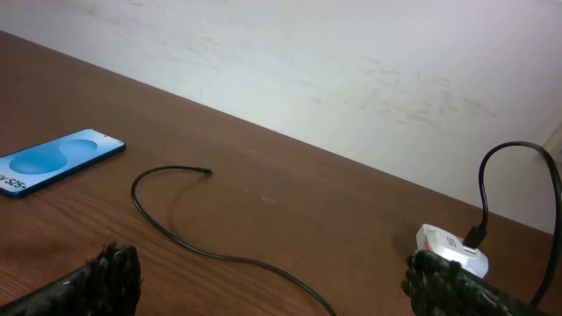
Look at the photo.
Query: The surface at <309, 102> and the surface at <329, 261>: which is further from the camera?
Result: the surface at <309, 102>
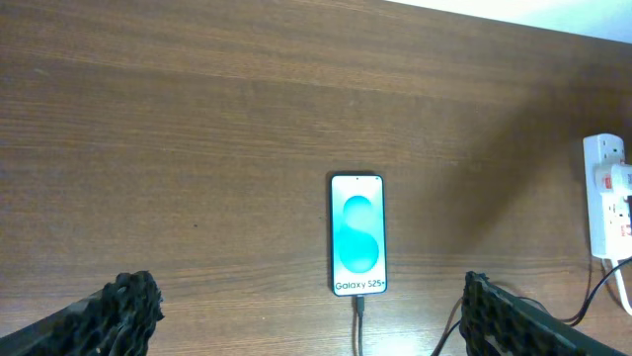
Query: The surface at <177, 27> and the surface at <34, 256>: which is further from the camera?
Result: the surface at <177, 27>
